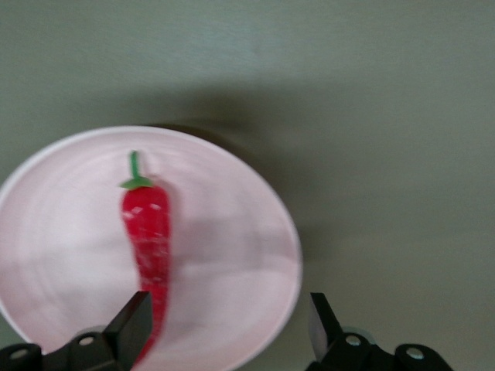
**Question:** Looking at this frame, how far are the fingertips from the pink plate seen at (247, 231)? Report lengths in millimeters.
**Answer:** 51

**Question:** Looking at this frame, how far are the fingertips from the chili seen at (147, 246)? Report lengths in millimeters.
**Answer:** 66

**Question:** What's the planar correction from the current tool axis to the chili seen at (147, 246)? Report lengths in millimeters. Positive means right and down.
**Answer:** -55, -23

